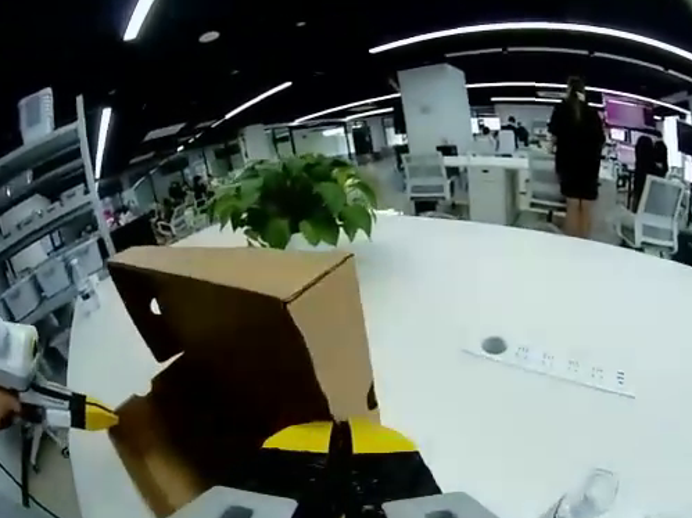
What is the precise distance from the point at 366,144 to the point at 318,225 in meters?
5.716

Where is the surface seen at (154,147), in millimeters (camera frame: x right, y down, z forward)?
(-4083, -2514, 5049)

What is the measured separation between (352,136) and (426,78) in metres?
1.987

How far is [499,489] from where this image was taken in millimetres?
188

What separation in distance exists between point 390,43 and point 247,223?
418.2 centimetres

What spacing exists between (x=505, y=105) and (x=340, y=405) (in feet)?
22.750

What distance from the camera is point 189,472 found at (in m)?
0.231

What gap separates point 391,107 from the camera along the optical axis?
5.566 meters

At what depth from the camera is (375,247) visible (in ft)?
2.770

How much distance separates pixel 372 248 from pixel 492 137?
16.303ft

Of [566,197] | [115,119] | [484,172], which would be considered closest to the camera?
[566,197]

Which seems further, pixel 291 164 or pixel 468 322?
pixel 291 164

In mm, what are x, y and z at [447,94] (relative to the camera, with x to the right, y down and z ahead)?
(1901, -3123, 4687)

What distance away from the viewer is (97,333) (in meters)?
0.607

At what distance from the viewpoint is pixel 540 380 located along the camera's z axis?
302 mm

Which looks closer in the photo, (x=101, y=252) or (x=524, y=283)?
(x=524, y=283)

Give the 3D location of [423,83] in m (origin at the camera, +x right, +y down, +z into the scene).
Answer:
(1.488, -3.382, 4.774)

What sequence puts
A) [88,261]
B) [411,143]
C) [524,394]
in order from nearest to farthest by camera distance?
[524,394] < [88,261] < [411,143]

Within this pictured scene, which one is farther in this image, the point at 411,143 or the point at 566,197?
the point at 411,143

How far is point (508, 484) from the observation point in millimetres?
190

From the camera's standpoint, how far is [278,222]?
539 mm

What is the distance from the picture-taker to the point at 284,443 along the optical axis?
81 mm

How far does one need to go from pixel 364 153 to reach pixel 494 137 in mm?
2636
